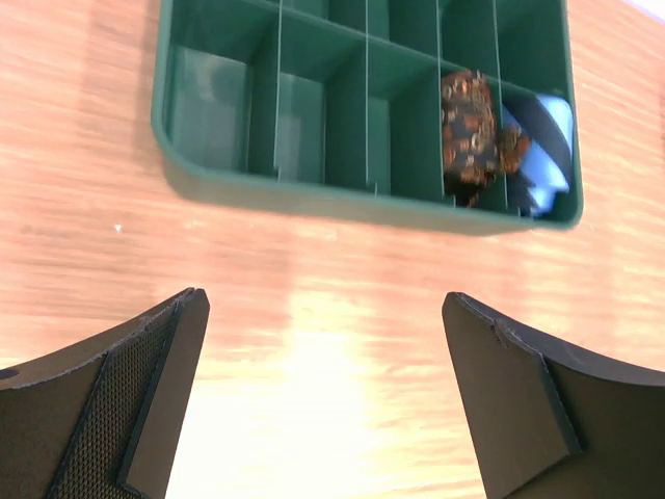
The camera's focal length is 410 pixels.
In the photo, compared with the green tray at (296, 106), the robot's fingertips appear lower.
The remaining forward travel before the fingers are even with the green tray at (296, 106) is 20 centimetres.
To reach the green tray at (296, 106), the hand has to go left.
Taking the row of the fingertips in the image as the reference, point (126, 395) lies below it.
